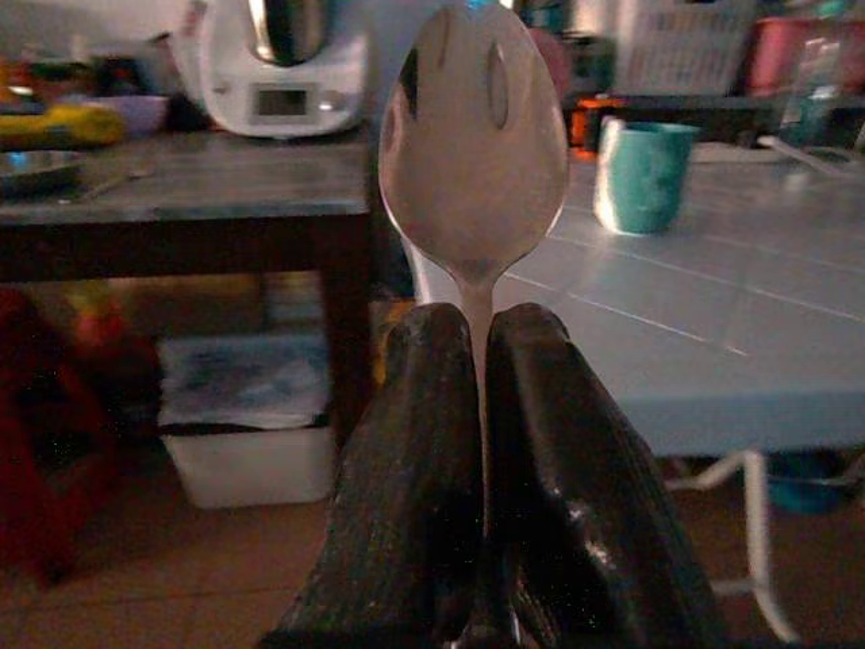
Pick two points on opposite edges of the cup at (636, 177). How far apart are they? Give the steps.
True size ≈ 7.6 cm
Opposite edges: (598, 173), (682, 182)
Size in pixels = √((682 - 598)² + (182 - 173)²) = 84 px
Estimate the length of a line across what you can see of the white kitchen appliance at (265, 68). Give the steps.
True size ≈ 29.2 cm
Opposite edges: (200, 68), (369, 68)
Size in pixels = 369 - 200 = 169 px
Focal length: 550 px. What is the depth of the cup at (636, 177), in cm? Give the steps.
Depth = focal length · true size / size in pixels = 550 · 7.6 / 84 = 49.8 cm
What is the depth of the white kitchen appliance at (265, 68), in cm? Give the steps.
Depth = focal length · true size / size in pixels = 550 · 29.2 / 169 = 95.0 cm
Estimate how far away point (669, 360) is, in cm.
31.2
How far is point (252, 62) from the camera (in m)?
0.955
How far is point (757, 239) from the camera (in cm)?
50.7
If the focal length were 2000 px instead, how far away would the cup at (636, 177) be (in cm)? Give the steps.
Depth = focal length · true size / size in pixels = 2000 · 7.6 / 84 = 181.0 cm
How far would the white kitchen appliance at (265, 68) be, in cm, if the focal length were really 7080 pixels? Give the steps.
Depth = focal length · true size / size in pixels = 7080 · 29.2 / 169 = 1223.3 cm
